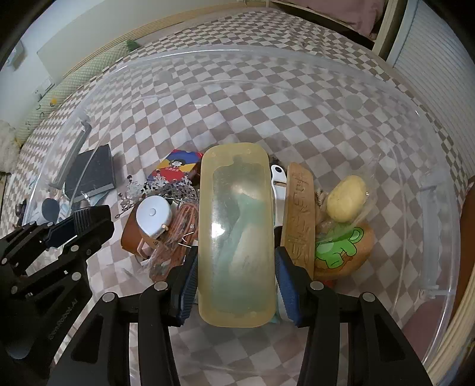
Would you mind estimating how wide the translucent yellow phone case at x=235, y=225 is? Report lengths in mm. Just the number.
44
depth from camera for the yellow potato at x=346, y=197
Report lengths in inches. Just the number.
6.8
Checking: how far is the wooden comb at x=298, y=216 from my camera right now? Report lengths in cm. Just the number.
20.6
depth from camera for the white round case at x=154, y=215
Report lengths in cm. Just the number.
22.8
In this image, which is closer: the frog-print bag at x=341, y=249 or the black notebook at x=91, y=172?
frog-print bag
